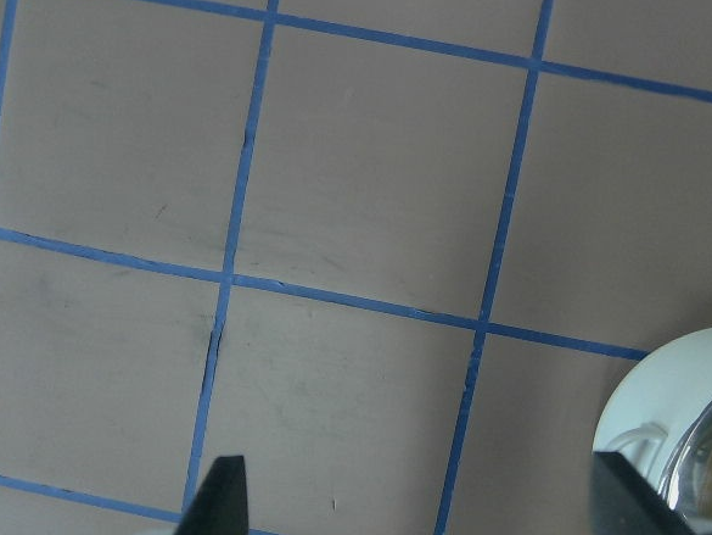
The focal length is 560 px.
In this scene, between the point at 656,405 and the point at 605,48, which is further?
the point at 605,48

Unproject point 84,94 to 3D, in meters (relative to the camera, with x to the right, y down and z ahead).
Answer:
(-0.250, -0.159, 0.523)

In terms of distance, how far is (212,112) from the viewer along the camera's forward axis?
1.693 ft

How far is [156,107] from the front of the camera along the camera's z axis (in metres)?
0.52

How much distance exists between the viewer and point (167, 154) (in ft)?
1.71

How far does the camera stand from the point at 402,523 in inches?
21.08

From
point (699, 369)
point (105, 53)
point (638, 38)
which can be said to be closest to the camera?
point (699, 369)

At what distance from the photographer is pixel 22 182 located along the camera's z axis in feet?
1.75

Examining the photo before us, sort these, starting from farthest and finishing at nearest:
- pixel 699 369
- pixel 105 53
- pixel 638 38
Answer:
pixel 105 53 > pixel 638 38 > pixel 699 369

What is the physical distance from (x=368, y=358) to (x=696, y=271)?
30.8 centimetres

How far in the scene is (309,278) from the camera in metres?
0.52

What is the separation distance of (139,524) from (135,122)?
38.4 cm

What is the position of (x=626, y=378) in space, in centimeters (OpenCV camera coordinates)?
(23.1, 9.5, 47.6)

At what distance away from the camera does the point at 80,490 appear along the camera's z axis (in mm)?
555

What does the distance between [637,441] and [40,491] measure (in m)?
0.54

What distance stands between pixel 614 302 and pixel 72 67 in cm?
54.0

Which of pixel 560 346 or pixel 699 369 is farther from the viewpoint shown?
pixel 560 346

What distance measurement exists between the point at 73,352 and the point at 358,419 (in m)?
0.28

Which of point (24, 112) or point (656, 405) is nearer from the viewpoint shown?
point (656, 405)

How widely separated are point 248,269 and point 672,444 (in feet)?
1.21

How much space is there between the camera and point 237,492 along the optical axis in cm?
13.8

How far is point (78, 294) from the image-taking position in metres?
0.54

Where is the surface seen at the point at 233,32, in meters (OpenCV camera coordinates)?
(-0.111, -0.212, 0.509)
